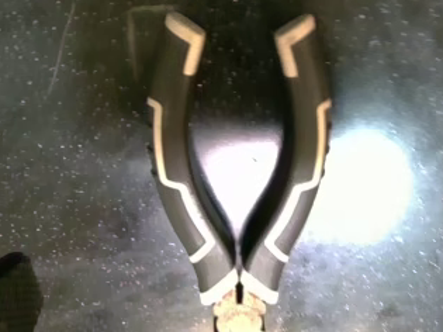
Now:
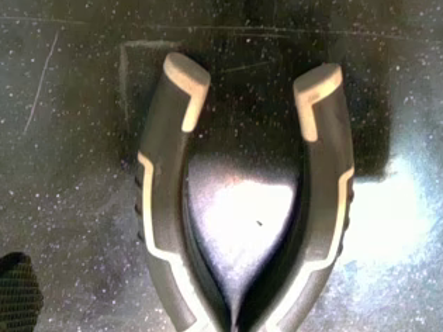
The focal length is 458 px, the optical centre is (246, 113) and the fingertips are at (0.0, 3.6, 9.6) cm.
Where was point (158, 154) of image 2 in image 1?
[165, 96]
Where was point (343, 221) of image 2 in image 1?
[324, 148]
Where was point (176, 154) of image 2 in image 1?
[180, 95]
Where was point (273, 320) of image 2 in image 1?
[271, 238]
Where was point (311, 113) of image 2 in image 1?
[290, 53]
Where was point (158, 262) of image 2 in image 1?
[169, 191]
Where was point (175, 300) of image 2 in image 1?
[186, 225]
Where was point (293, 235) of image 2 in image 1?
[283, 165]
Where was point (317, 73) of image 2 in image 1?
[293, 22]
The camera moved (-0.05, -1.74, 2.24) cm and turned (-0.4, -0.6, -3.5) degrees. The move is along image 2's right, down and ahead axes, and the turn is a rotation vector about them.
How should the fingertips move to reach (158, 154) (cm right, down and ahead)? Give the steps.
Same point in image 1: (165, 96)
Lens distortion: small
Without the rotation = (165, 96) rotated by (0.4, 0.6, 3.5) degrees = (171, 88)
Shift in y = 88 - 154 = -66 px
Pixels from centre = 88 - 113 = -25 px
Depth = (focal length · move down - pixels from centre · move ahead) / shift = (458 · (-1.74) - (-25) · 2.24) / (-66) = (-796.92 - (-56)) / (-66) = -740.92 / (-66) = 11.2 cm
Right of the camera = (x - centre x) · depth / focal length = (158 - 246) · 11.2 / 458 = -2.2 cm
Down from the camera = (y - centre y) · depth / focal length = (154 - 113) · 11.2 / 458 = 1.0 cm
From the fingertips = (right, down, depth) - fingertips = (-2.2, 1.0, 11.2) - (0.0, 3.6, 9.6) = (-2.2, -2.6, 1.6) cm
Between the fingers? no
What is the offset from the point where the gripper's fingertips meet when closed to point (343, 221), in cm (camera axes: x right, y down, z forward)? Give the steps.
Same point in image 1: (324, 148)
Lens distortion: small
Without the rotation = (324, 148) rotated by (0.4, 0.6, 3.5) degrees = (327, 150)
Shift in y = 150 - 221 = -71 px
Pixels from centre = 150 - 113 = 37 px
Depth = (focal length · move down - pixels from centre · move ahead) / shift = (458 · (-1.74) - 37 · 2.24) / (-71) = (-796.92 - 82.88) / (-71) = -879.8 / (-71) = 12.4 cm
Right of the camera = (x - centre x) · depth / focal length = (343 - 246) · 12.4 / 458 = 2.6 cm
Down from the camera = (y - centre y) · depth / focal length = (221 - 113) · 12.4 / 458 = 2.9 cm
From the fingertips = (right, down, depth) - fingertips = (2.6, 2.9, 12.4) - (0.0, 3.6, 9.6) = (2.6, -0.7, 2.8) cm
Between the fingers? no
